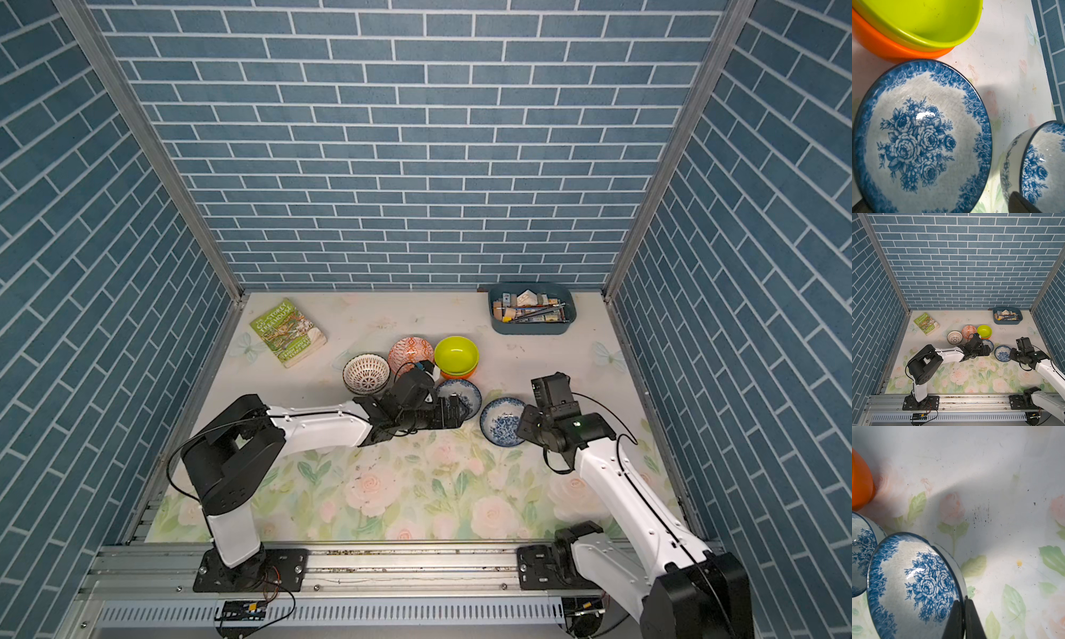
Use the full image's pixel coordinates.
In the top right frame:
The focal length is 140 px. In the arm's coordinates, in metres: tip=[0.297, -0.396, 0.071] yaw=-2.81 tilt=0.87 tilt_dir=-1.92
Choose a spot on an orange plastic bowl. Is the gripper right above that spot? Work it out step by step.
Orange plastic bowl: pixel (877, 41)
Where the gripper would land: (908, 178)
Offset right in the picture ≈ -0.047 m
Offset up in the picture ≈ 0.094 m
Picture right, in the arm's axes = (cos(yaw), sin(yaw)) = (cos(-2.81), sin(-2.81)) = (-0.946, -0.326)
Picture up, in the arm's axes = (-sin(yaw), cos(yaw)) = (0.326, -0.946)
Move = offset right * picture right + offset up * picture up = -0.047 * (-0.946, -0.326) + 0.094 * (0.326, -0.946) = (0.075, -0.074) m
New position = tip + move = (0.297, -0.396) + (0.075, -0.074) = (0.372, -0.470) m
Distance to move = sqrt(0.075^2 + (-0.074)^2) = 0.105 m
Lined up (within 0.02 m)? 0.105 >= 0.02, so no
